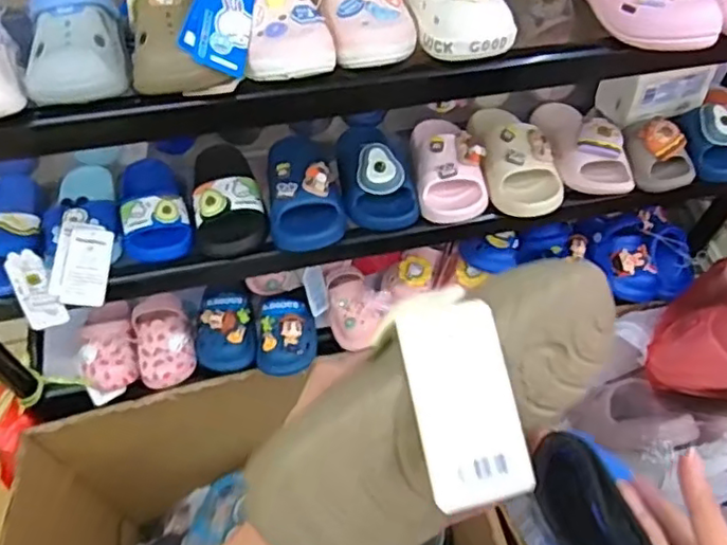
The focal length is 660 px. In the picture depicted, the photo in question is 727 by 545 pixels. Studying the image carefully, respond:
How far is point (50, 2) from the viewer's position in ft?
1.901

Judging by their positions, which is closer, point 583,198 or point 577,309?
point 577,309

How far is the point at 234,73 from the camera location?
22.96 inches

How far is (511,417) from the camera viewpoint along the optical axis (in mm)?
290

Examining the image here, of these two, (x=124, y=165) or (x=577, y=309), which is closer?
(x=577, y=309)

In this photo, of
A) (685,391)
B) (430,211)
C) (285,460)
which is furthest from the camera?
(685,391)

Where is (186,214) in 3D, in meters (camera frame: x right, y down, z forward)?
(-0.219, -0.073, 0.833)

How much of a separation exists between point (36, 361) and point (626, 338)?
2.929ft

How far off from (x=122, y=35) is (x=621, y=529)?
60.8 cm

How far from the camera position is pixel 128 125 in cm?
63.8

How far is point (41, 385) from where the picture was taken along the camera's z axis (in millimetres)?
988

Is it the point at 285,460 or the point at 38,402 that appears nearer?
the point at 285,460

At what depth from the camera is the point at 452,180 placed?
83.3cm

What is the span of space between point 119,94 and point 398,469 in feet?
1.461

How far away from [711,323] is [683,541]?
729 mm

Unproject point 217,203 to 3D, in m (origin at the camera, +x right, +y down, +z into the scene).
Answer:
(-0.176, -0.084, 0.811)

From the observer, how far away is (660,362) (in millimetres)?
985

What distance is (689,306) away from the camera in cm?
98.6

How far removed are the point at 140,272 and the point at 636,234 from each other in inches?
29.89

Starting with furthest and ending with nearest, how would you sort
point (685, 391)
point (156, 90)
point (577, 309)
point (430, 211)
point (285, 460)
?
point (685, 391), point (430, 211), point (156, 90), point (577, 309), point (285, 460)

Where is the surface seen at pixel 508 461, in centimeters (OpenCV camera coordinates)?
(6.4, 8.3, 28.5)

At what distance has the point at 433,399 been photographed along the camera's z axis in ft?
0.942

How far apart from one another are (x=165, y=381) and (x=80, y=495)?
350mm
